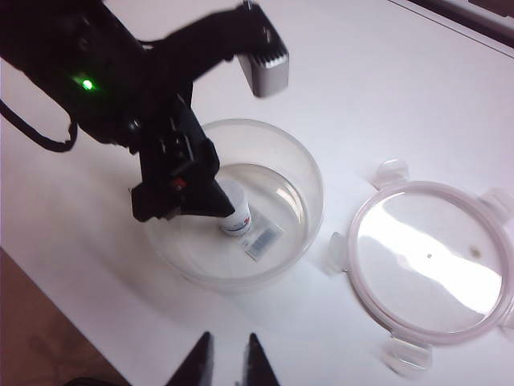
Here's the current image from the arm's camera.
The TCP must translate sideways to align with the lid near <433, 260>, by 167 mm right.
The lid near <433, 260> lies at roughly 348 mm from the camera.
